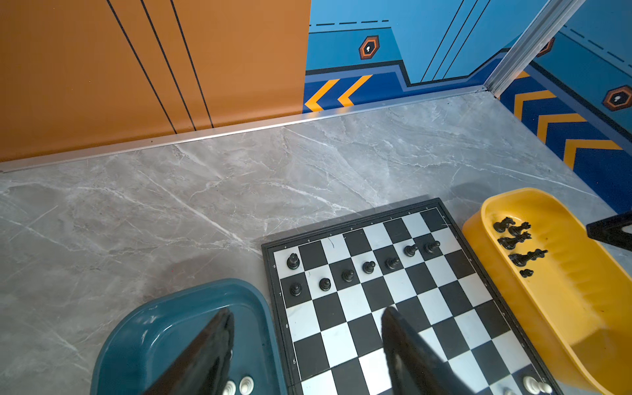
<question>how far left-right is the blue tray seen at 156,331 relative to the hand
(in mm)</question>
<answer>Best guess: 180 millimeters to the left.</answer>
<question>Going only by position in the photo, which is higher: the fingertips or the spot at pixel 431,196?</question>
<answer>The spot at pixel 431,196 is higher in the photo.</answer>
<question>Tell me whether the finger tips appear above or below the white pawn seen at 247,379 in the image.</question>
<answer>The finger tips appear above the white pawn seen at 247,379 in the image.</answer>
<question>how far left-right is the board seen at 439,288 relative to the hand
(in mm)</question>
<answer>Best guess: 190 millimeters to the right.</answer>
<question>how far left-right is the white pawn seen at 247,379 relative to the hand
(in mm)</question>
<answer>Best guess: 69 millimeters to the left.</answer>
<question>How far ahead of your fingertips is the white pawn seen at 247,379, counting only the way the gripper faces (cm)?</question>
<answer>The white pawn seen at 247,379: 7.8 centimeters.</answer>
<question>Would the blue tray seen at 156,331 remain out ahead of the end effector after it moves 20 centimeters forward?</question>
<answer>no</answer>
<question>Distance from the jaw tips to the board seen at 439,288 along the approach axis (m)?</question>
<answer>Still 0.161 meters.</answer>
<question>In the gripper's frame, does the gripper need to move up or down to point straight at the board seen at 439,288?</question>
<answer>Move down.</answer>
